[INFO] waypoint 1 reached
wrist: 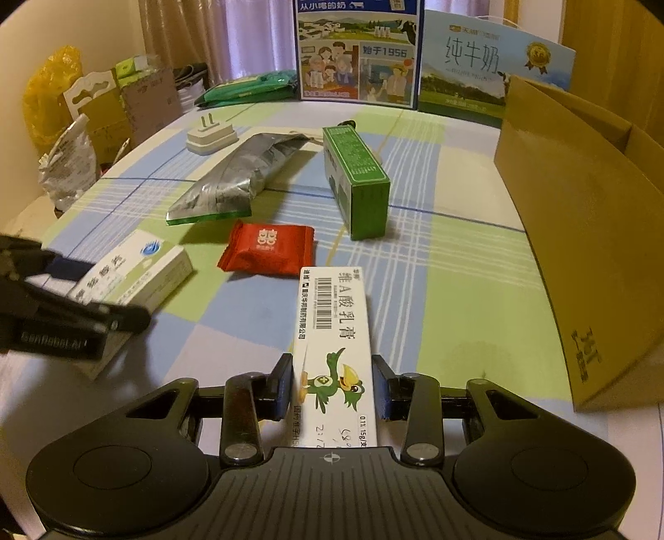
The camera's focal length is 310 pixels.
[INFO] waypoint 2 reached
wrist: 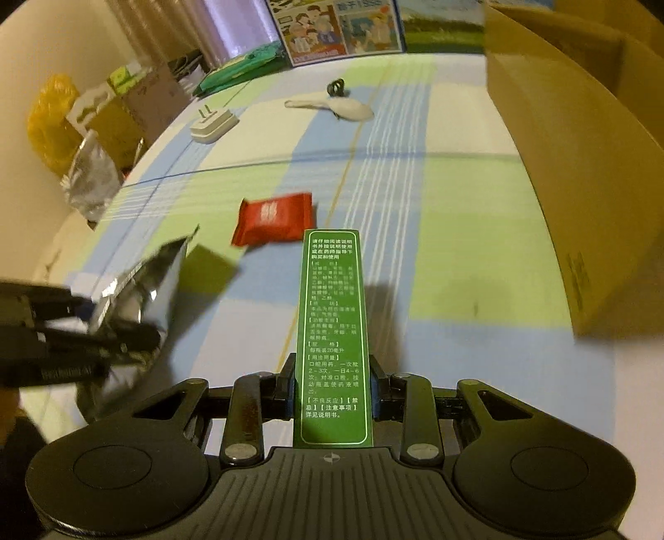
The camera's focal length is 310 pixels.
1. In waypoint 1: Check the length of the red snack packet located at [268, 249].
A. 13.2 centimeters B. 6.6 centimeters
B
